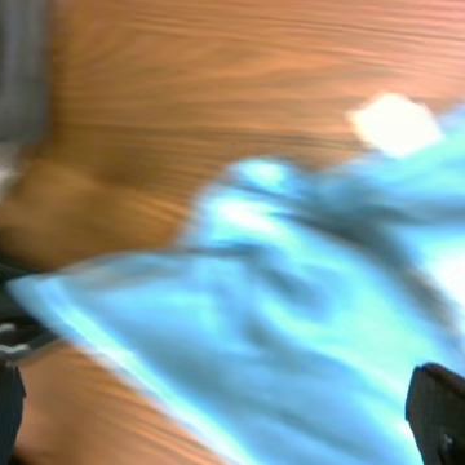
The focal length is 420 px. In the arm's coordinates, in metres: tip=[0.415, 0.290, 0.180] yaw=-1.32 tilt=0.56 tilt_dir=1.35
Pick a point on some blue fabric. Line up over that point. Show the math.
Blue fabric: pixel (361, 270)
Going straight down, the gripper lands at: (363, 241)
Gap right in the image ≈ 0.001 m
Gap up in the image ≈ -0.018 m
Image right, in the arm's axes = (cos(yaw), sin(yaw)) = (cos(-1.32), sin(-1.32)) = (0.248, -0.969)
Image up, in the arm's axes = (-sin(yaw), cos(yaw)) = (0.969, 0.248)
Move = gap right × image right + gap up × image up = 0.001 × (0.248, -0.969) + (-0.018) × (0.969, 0.248) = (-0.017, -0.005) m
New position = tip + move = (0.415, 0.290) + (-0.017, -0.005) = (0.398, 0.285) m
Distance to move = √((-0.017)² + (-0.005)²) = 0.018 m
Lined up to begin with (within 0.02 m)? 0.018 < 0.02, so yes
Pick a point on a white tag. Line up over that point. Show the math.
White tag: pixel (394, 123)
Going straight down, the gripper lands at: (363, 241)
Gap right in the image ≈ 0.012 m
Gap up in the image ≈ 0.068 m
Image right, in the arm's axes = (cos(yaw), sin(yaw)) = (cos(-1.32), sin(-1.32)) = (0.248, -0.969)
Image up, in the arm's axes = (-sin(yaw), cos(yaw)) = (0.969, 0.248)
Move = gap right × image right + gap up × image up = 0.012 × (0.248, -0.969) + 0.068 × (0.969, 0.248) = (0.069, 0.005) m
New position = tip + move = (0.415, 0.290) + (0.069, 0.005) = (0.484, 0.295) m
Distance to move = √(0.069² + 0.005²) = 0.069 m
Lined up to begin with (within 0.02 m)? 0.069 ≥ 0.02, so no
